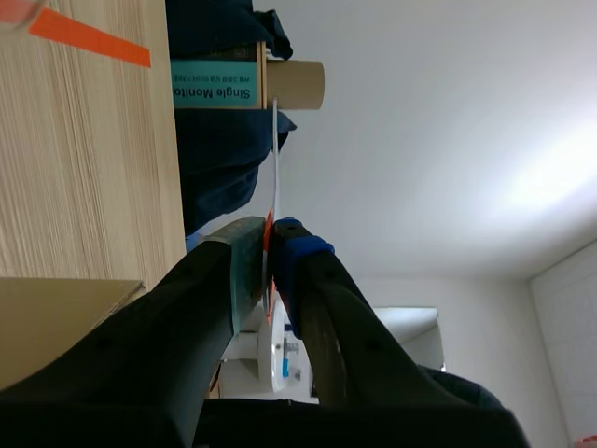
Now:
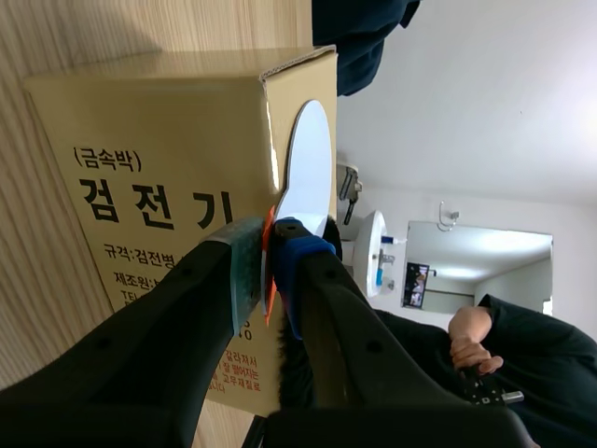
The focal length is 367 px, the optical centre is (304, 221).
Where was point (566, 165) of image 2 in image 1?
[438, 247]
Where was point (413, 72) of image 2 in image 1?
[299, 173]
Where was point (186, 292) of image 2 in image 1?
on the gripper
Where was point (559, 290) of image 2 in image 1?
[450, 360]
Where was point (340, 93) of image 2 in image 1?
[218, 214]
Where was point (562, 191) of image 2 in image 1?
[439, 269]
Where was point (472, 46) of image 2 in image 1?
[346, 153]
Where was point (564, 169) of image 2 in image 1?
[437, 250]
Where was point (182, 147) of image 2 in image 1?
out of view
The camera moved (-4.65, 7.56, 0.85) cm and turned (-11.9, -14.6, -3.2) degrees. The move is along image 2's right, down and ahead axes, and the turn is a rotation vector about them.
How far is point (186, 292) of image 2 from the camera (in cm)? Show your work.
Same point in image 1: it moves with the camera, so can't triangulate
Depth by eye ≈ 7.9 cm
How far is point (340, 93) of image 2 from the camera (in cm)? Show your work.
Same point in image 1: (218, 214)
Lens distortion: small
With the camera's turn undone = (218, 214) rotated by (11.9, 14.6, 3.2) degrees = (315, 135)
Disparity in y = 135 - 93 = 42 px
Pixels from centre = 135 - 221 = -86 px
Depth = (focal length * move down - pixels from centre * move ahead) / disparity = (367 * 7.56 - (-86) * 0.85) / 42 = (2774.52 - (-73.1)) / 42 = 2847.62 / 42 = 67.8 cm
